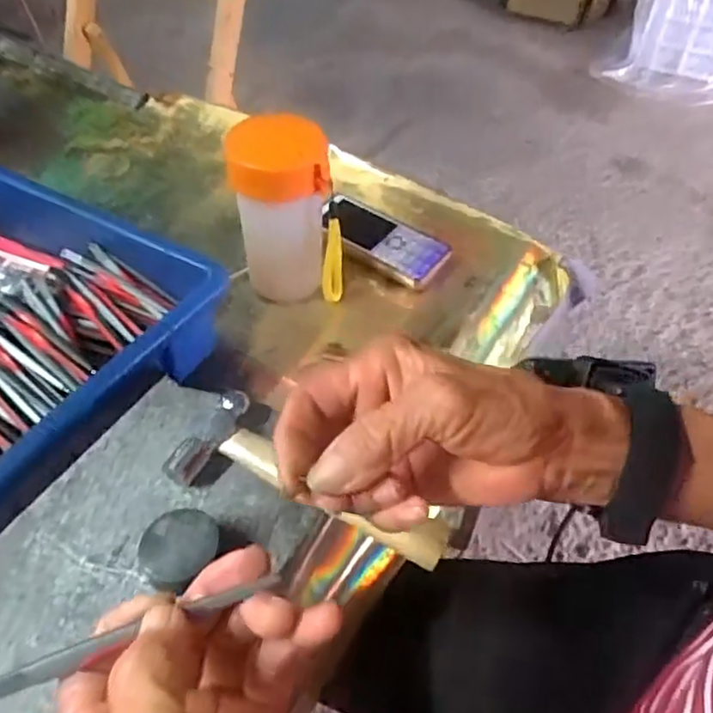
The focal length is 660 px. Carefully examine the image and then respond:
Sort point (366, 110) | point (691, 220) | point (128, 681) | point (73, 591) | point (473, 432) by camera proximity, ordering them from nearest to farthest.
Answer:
point (128, 681) < point (473, 432) < point (73, 591) < point (691, 220) < point (366, 110)

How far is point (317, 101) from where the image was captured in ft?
5.658

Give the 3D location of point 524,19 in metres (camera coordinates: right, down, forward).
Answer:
(0.564, -1.132, 2.204)

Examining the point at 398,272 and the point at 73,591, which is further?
the point at 398,272

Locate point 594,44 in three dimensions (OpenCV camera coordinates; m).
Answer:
(0.755, -0.988, 2.078)

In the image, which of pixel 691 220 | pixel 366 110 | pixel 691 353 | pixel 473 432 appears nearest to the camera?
pixel 473 432

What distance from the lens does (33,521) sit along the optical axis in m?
0.338

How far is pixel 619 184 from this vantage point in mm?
1584

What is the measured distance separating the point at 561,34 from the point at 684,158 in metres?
0.722

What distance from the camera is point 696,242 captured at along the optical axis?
1453 mm

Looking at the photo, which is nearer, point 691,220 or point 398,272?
point 398,272

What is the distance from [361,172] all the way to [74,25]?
81.3 centimetres

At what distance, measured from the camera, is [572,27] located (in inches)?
84.84

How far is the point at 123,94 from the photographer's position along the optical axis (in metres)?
0.710

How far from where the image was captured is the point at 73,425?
381mm

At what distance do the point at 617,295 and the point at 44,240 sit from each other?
1119 millimetres

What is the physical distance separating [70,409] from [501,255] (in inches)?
14.71

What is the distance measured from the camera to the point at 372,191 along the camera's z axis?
0.626 metres

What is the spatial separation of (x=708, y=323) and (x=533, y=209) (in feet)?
1.434

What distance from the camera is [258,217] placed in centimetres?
48.2

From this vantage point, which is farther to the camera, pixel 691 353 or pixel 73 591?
pixel 691 353

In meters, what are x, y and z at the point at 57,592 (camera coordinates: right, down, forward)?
(-0.144, 0.113, 0.315)

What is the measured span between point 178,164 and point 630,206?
1.195 meters
